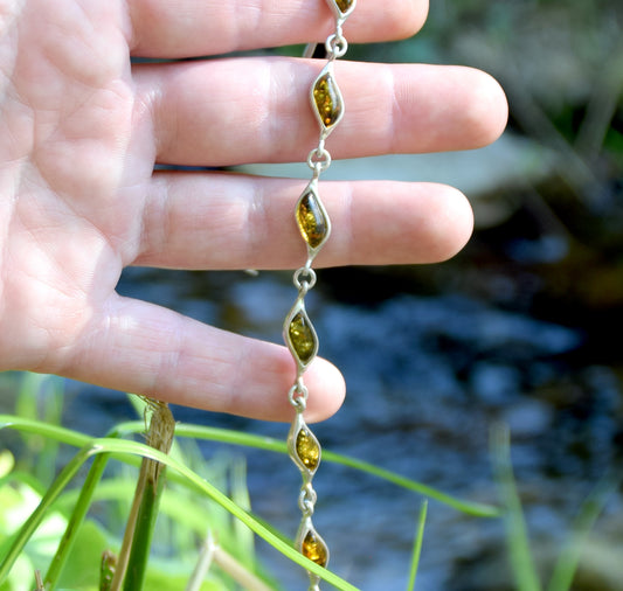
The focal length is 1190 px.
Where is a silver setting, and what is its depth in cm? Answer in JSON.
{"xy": [315, 211], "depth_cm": 25.4}
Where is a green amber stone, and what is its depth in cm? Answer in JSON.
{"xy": [302, 336], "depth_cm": 25.7}
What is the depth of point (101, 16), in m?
0.252
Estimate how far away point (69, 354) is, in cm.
25.5
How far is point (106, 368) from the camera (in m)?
0.256
